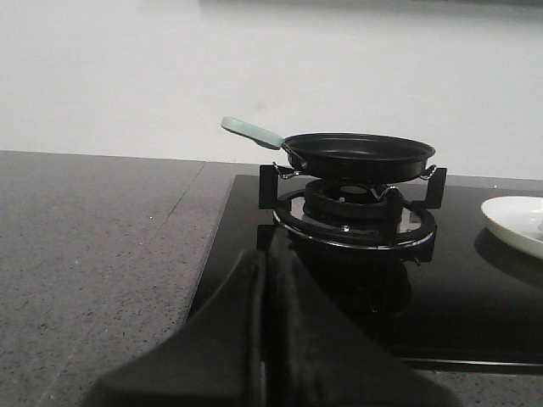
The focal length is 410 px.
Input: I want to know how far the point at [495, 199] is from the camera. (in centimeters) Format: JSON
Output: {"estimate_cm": 50.3}
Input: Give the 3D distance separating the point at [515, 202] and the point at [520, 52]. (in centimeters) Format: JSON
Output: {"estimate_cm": 32.2}
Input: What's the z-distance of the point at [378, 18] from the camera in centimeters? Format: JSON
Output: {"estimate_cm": 67.7}
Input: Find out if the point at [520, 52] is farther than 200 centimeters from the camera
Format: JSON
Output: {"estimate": false}
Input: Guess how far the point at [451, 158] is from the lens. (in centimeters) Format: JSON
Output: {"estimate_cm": 74.6}
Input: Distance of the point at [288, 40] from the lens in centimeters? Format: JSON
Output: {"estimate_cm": 68.8}
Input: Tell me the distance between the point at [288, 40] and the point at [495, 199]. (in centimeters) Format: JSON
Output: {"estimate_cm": 39.8}
